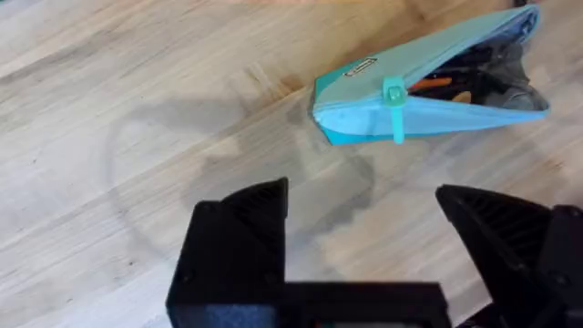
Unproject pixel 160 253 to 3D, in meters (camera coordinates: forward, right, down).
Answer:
(0.347, -0.134, 0.090)

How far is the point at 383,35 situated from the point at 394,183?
17.0 cm

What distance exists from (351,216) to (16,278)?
1.136ft

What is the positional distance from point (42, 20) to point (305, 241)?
0.34 m

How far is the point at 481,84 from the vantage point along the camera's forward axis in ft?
1.20

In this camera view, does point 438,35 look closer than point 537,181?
Yes

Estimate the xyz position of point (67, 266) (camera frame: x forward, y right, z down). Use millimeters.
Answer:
(330, -220, 98)

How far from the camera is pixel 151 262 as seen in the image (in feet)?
1.13

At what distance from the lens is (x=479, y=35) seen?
0.952 feet

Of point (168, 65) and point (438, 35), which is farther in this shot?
point (168, 65)

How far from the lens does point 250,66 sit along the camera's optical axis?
0.35 metres

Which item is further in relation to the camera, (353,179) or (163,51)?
(353,179)

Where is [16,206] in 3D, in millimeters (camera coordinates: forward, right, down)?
(318, -260, 37)

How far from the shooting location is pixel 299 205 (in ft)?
1.22

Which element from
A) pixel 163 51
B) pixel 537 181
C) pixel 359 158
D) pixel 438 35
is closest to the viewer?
pixel 438 35

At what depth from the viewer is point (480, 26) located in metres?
0.30

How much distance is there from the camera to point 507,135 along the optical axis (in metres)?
0.42

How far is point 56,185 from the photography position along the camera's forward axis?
0.32m

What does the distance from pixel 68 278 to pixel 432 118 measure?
15.33 inches

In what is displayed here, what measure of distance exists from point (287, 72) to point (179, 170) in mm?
154

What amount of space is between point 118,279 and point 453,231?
1.275 feet

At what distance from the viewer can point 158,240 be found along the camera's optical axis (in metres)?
0.34

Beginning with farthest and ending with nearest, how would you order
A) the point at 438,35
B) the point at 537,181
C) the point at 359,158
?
1. the point at 537,181
2. the point at 359,158
3. the point at 438,35
